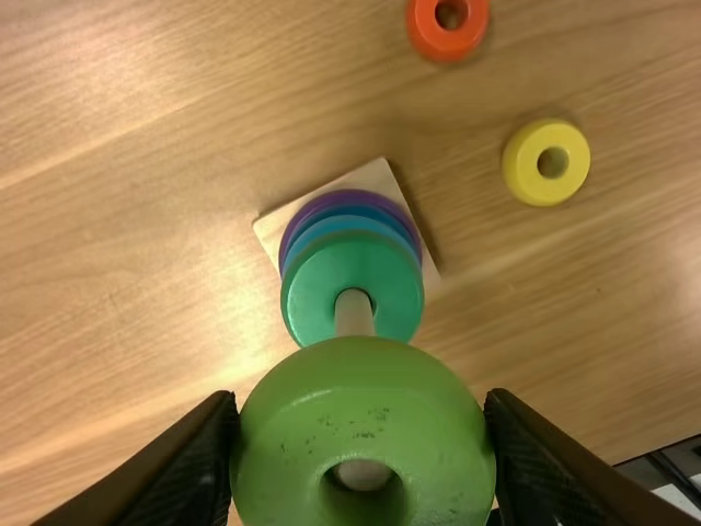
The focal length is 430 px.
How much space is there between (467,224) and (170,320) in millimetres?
197

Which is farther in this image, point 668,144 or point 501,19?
point 668,144

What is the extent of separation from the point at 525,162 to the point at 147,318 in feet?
0.81

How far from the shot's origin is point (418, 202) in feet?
0.85

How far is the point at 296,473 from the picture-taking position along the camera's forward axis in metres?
0.08

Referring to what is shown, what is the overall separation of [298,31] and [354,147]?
0.07m

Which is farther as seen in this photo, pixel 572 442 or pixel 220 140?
pixel 220 140

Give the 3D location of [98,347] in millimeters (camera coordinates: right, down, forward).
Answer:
(-165, 56, 274)

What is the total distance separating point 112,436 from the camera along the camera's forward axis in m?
0.29

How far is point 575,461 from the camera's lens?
6.1 cm

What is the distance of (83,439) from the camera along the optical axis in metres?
0.29

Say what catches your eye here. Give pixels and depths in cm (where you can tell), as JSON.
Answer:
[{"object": "pale round peg", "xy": [353, 312], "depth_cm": 14.5}, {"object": "flat dark green ring", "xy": [319, 289]}, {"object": "purple ring", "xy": [341, 197]}, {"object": "chunky light green ring", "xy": [362, 411]}]

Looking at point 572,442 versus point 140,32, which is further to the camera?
point 140,32

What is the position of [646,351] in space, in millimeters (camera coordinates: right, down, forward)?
(203, 63, 294)

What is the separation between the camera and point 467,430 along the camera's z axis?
0.253 ft

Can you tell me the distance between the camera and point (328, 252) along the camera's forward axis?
0.16 m

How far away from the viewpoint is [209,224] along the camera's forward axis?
0.26 metres

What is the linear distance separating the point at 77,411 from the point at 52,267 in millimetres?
100
